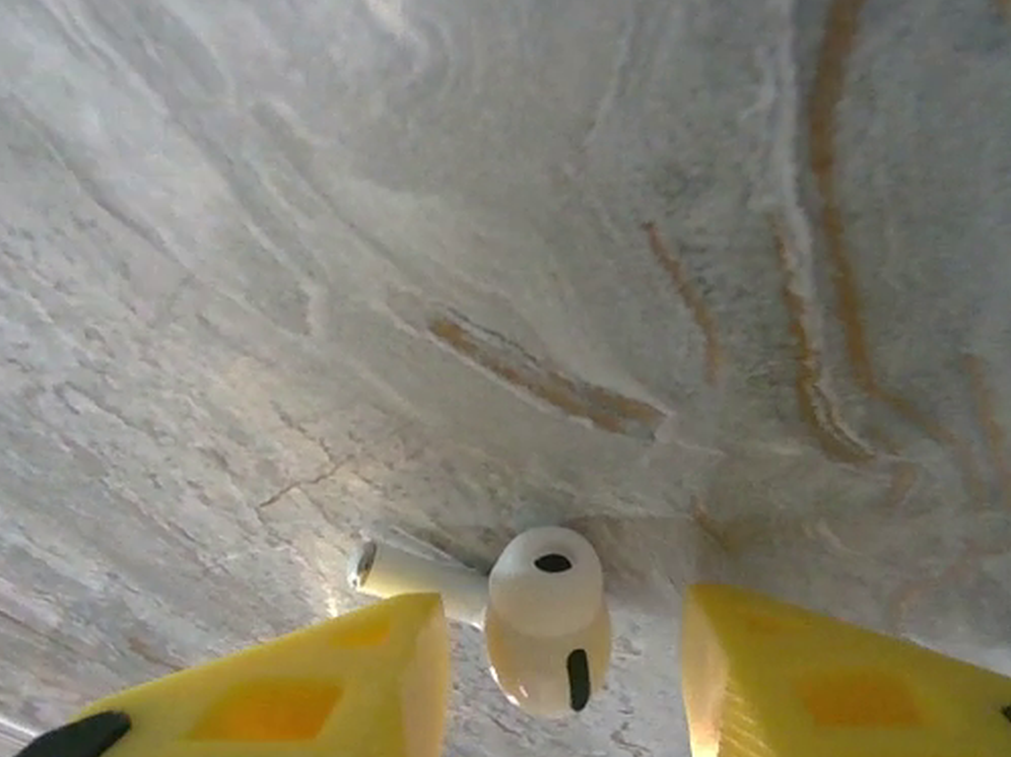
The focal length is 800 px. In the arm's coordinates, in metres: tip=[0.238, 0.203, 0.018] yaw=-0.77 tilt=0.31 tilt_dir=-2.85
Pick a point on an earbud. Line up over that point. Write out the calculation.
Earbud: pixel (549, 620)
Where the gripper would land: (564, 625)
Gap right in the picture ≈ -0.001 m
Gap up in the picture ≈ 0.003 m
Picture right, in the arm's axes = (cos(yaw), sin(yaw)) = (cos(-0.77), sin(-0.77)) = (0.718, -0.696)
Picture up, in the arm's axes = (-sin(yaw), cos(yaw)) = (0.696, 0.718)
Move = gap right * picture right + gap up * picture up = -0.001 * (0.718, -0.696) + 0.003 * (0.696, 0.718) = (0.001, 0.003) m
Goal = tip + move = (0.238, 0.203) + (0.001, 0.003) = (0.239, 0.206) m
Length of the move = sqrt(0.001^2 + 0.003^2) = 0.003 m
Lined up to begin with (within 0.02 m)? 0.003 < 0.02, so yes
